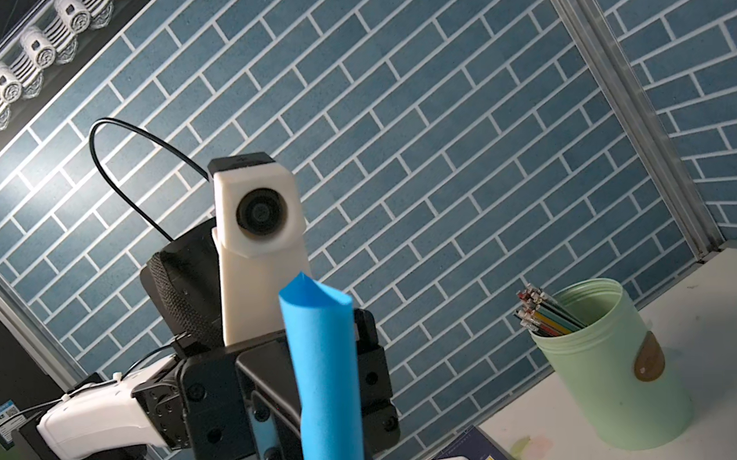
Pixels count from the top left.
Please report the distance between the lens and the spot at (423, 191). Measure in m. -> Roughly 0.679 metres.
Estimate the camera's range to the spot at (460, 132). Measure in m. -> Roughly 0.681 metres.
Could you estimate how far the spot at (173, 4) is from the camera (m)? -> Roughly 0.621 metres.
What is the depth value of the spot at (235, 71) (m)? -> Roughly 0.637 metres.
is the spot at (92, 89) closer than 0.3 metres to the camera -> No.
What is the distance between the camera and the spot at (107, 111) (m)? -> Roughly 0.621 metres.
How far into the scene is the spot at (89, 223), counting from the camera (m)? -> Roughly 0.629 metres.
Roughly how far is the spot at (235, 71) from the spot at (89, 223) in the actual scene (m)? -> Roughly 0.340 metres.
